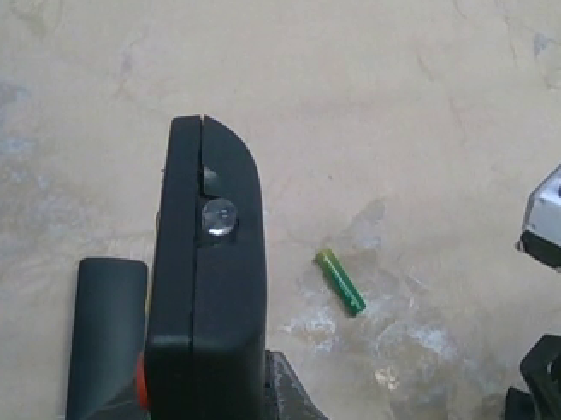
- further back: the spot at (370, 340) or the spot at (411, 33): the spot at (411, 33)
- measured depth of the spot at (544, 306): 440 mm
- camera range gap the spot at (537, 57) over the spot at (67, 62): 125 mm
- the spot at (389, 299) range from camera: 411 mm
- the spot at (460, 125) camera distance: 496 mm
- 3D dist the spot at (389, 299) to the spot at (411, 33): 227 mm
